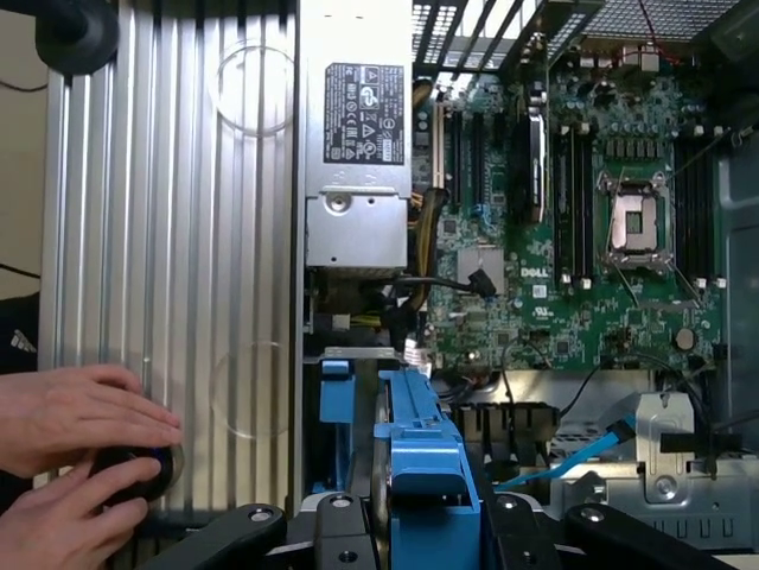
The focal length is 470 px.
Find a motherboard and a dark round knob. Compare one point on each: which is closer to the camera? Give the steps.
Motherboard: at (599, 255), depth ≈ 45.3 cm
Dark round knob: at (151, 489), depth ≈ 40.1 cm
Comparison: 40.1 < 45.3
Closer to the camera: dark round knob
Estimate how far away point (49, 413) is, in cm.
35.4
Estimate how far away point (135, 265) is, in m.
0.447
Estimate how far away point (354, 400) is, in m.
0.299
